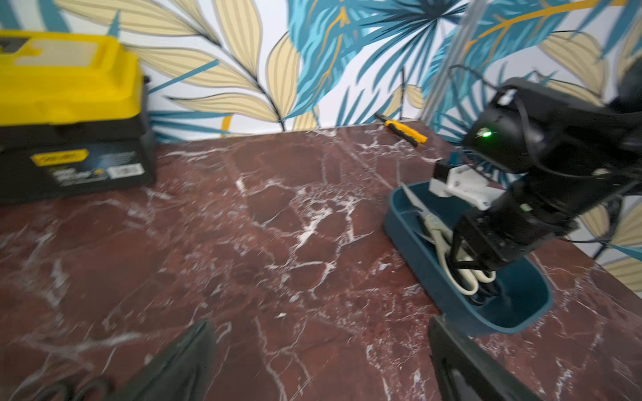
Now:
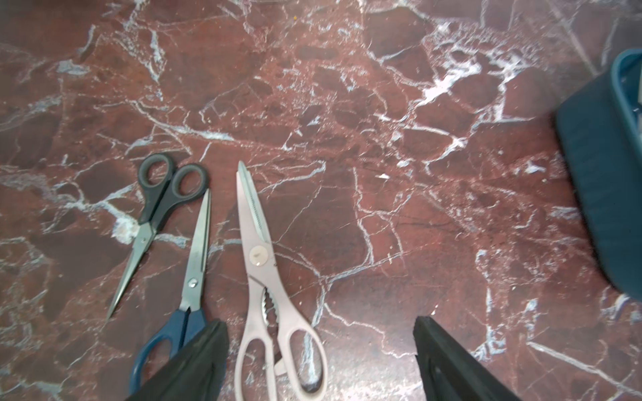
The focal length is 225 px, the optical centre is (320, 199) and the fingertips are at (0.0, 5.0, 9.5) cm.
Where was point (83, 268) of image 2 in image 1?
out of view
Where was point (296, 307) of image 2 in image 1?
out of view
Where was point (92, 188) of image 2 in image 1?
out of view
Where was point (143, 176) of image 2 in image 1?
out of view
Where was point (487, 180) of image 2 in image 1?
[357, 287]
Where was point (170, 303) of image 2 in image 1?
out of view
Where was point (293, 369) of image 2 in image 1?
out of view
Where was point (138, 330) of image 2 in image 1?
out of view
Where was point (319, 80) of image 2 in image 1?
[217, 254]
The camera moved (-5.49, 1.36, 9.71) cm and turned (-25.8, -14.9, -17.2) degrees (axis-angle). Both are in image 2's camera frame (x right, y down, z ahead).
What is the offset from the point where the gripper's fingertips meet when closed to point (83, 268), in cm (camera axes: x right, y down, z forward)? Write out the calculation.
Same point in image 1: out of view, so can't triangulate
Depth ≈ 19.1 cm
Right of the camera ≈ -20.2 cm
Down from the camera ≈ 5.6 cm
From the fingertips = (right, down, depth) - fingertips = (-20.2, 5.6, 19.1) - (0.0, 5.0, 9.5) = (-20.2, 0.6, 9.6) cm
Is that point where the fingertips would close? no
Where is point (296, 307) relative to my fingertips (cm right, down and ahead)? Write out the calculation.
Same point in image 1: out of view, so can't triangulate
Depth ≈ 20.0 cm
Right of the camera ≈ -2.1 cm
Down from the camera ≈ 9.0 cm
From the fingertips = (right, down, depth) - fingertips = (-2.1, 9.0, 20.0) - (0.0, 5.0, 9.5) = (-2.1, 4.0, 10.5) cm
Is that point where the fingertips would close? no
